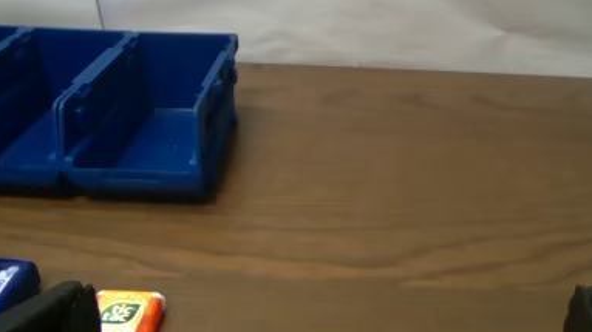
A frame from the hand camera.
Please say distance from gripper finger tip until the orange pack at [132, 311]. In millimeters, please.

It's 217 mm.

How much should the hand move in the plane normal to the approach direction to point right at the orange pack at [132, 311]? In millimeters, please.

Go 114 mm left and 141 mm down.

